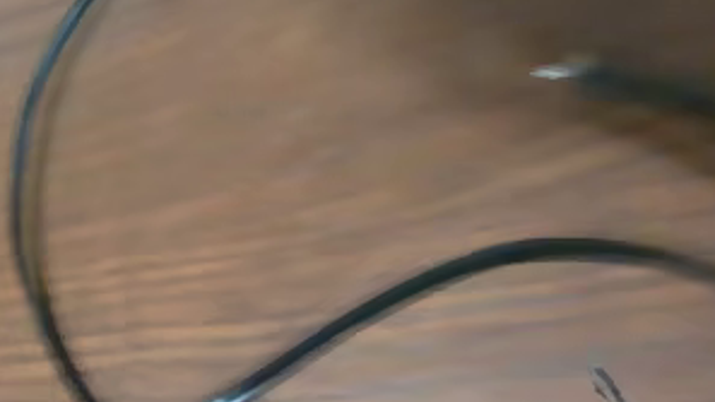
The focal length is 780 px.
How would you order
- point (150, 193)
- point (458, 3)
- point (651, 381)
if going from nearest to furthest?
point (651, 381), point (458, 3), point (150, 193)

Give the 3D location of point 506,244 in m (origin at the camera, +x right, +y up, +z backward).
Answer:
(0.037, -0.012, -0.216)

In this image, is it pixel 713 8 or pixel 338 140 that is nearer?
pixel 713 8

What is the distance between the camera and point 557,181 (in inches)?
8.43

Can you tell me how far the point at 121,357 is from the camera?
24.6 cm

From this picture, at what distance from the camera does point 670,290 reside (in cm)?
20.4

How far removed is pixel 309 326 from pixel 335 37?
3.37 inches

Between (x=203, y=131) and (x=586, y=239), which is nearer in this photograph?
(x=586, y=239)

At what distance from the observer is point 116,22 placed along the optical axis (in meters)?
0.261

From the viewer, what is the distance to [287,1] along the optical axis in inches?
9.54

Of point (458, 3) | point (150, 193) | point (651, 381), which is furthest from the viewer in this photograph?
point (150, 193)

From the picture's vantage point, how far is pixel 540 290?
212 mm

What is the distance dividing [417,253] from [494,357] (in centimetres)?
3.4

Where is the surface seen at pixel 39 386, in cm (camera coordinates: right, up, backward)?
(-11.0, -6.5, -25.5)

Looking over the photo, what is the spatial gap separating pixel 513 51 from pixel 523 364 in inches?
3.23

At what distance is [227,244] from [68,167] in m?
0.069

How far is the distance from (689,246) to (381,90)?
0.285 ft

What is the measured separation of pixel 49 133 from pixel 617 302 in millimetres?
188

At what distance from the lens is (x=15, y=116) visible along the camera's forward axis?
0.888 ft

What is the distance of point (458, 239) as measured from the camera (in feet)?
0.720

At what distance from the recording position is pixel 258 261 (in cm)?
23.6

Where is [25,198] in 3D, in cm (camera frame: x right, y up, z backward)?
(-11.9, 0.1, -26.5)

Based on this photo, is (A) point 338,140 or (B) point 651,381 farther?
(A) point 338,140
